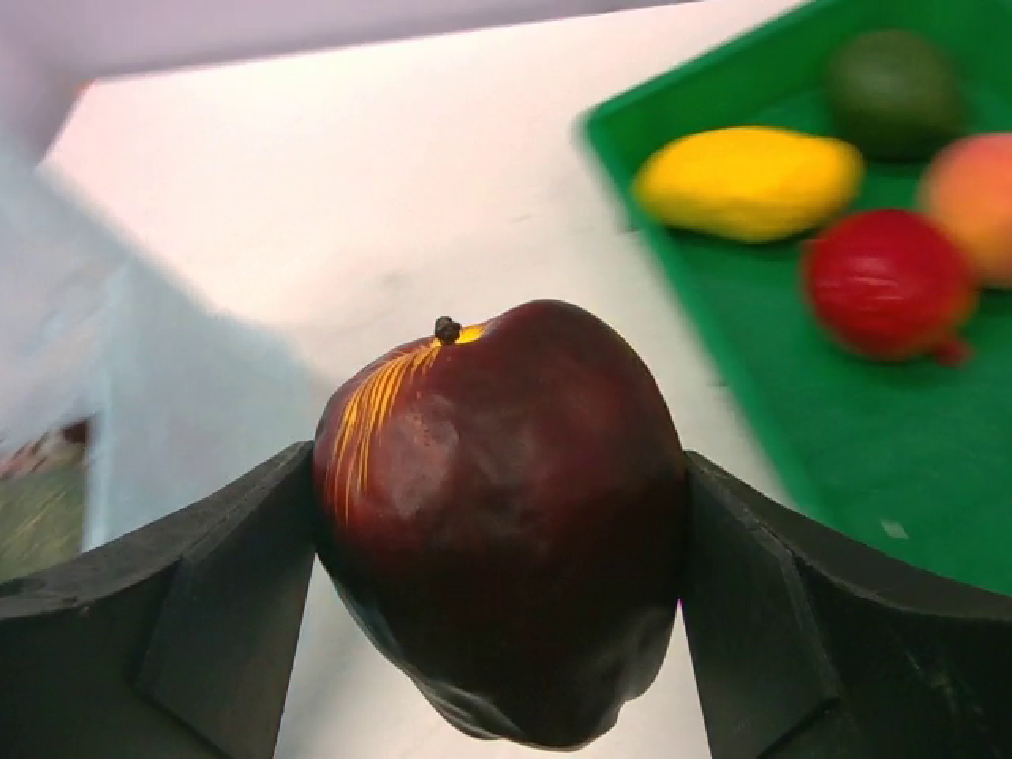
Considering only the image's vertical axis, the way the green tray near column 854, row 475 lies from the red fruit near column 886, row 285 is down.
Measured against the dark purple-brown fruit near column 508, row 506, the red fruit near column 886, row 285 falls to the right in the image.
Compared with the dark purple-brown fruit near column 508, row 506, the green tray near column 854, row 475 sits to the right in the photo.
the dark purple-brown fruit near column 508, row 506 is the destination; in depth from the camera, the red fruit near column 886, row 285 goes closer
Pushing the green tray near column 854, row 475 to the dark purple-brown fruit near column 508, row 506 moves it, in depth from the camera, closer
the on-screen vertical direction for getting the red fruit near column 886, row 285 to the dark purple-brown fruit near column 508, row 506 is down
